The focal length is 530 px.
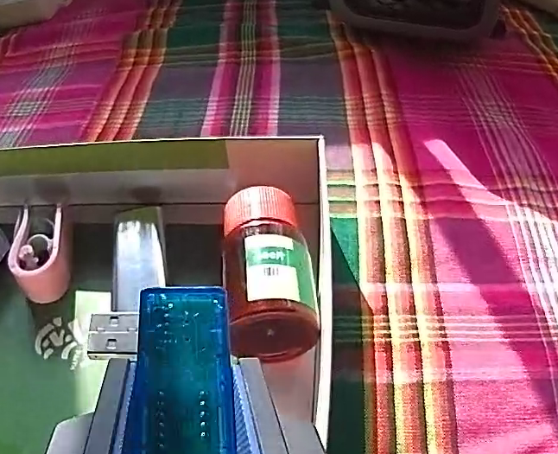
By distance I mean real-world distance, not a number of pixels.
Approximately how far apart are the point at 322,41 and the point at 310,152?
155mm

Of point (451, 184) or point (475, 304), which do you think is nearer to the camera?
point (475, 304)

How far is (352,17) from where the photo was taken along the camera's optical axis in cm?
32.9

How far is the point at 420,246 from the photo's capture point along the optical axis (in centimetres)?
21.0

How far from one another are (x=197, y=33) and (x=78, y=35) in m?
0.097

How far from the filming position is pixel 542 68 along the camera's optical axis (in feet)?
1.021

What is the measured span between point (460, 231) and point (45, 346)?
17.1 centimetres

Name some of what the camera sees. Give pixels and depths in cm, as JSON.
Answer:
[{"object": "blue USB stick", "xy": [187, 393], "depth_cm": 11.6}]

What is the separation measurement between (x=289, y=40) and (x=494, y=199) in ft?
0.566

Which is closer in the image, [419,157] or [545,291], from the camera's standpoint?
[545,291]

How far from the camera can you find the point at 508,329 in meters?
0.181

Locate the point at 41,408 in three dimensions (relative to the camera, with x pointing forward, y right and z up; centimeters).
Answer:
(16.1, -7.9, -6.2)

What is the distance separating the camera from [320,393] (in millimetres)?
137

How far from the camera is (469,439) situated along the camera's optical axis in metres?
0.154

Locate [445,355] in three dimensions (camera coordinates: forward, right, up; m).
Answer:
(0.174, 0.058, -0.043)

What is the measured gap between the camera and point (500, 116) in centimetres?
27.3

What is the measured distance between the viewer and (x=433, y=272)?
0.657ft

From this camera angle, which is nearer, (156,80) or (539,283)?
(539,283)
